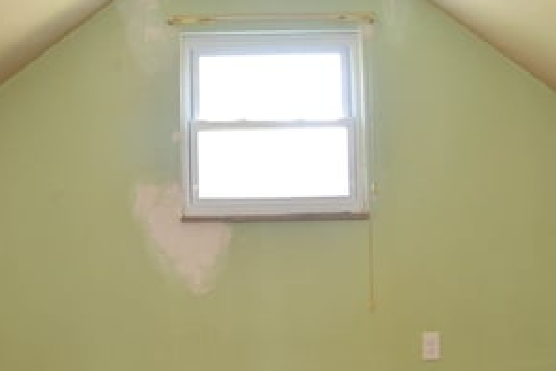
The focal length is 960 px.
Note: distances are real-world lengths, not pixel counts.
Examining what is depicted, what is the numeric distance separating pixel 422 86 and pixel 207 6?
1060 millimetres

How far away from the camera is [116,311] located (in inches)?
169

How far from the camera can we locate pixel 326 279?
4.35 metres

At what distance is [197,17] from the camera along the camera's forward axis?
437cm

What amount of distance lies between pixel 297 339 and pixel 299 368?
0.40 ft

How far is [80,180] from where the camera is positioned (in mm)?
4320

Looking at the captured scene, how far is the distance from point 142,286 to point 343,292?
89cm

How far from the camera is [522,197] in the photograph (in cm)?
444

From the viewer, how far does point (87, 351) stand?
429cm

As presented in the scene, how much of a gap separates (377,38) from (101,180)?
1.43m

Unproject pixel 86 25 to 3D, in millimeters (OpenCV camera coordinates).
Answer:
(-885, -735, 4348)

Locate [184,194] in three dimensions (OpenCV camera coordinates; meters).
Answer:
(-0.42, 0.04, 4.32)

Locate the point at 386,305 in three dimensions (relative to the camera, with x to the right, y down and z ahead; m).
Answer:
(0.48, 0.53, 4.36)

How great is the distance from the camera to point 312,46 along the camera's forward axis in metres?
4.45

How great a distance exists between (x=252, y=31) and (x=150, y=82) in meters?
0.53

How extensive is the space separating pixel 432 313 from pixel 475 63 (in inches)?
45.5

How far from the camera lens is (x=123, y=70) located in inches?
172

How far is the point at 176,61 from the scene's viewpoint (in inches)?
172
